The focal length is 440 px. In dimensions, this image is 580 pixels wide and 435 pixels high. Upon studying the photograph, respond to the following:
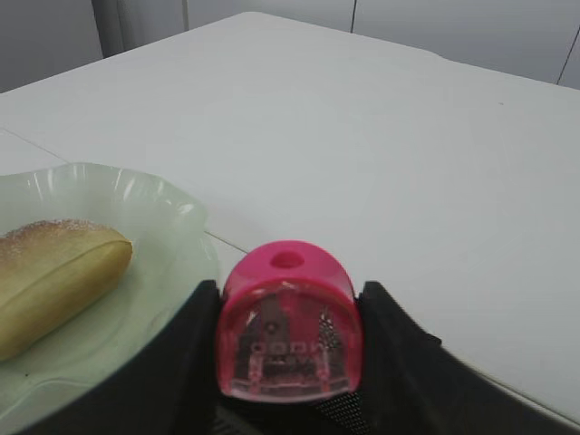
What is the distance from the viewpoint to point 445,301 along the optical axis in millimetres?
345

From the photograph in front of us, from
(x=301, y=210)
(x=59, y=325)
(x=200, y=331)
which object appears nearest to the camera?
(x=200, y=331)

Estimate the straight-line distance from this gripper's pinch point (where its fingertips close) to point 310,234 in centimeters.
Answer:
28.1

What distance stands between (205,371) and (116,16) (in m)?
1.55

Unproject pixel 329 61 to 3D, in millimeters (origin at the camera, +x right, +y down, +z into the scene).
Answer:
(65, -238, 763)

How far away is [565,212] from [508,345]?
0.639 feet

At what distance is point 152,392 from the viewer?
0.231ft

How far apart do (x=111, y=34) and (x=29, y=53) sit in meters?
0.39

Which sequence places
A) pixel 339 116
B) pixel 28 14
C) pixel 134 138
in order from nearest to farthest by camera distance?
pixel 134 138
pixel 339 116
pixel 28 14

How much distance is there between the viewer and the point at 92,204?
1.214 feet

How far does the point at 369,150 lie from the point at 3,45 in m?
1.01

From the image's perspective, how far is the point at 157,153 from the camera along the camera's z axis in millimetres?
502

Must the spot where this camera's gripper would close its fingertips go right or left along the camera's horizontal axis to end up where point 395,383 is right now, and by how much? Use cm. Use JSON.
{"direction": "right", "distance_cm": 2.0}

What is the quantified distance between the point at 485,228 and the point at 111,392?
405 mm

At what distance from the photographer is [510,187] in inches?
18.68

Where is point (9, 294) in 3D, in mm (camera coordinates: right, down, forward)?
(-165, 55, 263)

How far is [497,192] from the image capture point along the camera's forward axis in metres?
0.47

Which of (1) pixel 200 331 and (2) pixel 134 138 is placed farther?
(2) pixel 134 138

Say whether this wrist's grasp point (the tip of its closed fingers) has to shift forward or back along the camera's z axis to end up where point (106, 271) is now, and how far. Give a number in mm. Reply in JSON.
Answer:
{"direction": "forward", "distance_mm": 184}

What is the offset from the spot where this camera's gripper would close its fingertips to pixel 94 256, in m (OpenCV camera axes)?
(-0.129, 0.012, 0.175)

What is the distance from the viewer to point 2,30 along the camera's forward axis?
1.06 m

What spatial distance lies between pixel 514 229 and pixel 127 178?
13.78 inches

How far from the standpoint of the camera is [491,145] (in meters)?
0.55

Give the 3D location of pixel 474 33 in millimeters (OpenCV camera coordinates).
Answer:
(342, -313, 840)

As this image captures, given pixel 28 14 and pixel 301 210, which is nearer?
pixel 301 210

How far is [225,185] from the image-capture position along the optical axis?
0.46 meters

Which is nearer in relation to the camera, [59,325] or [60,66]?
[59,325]
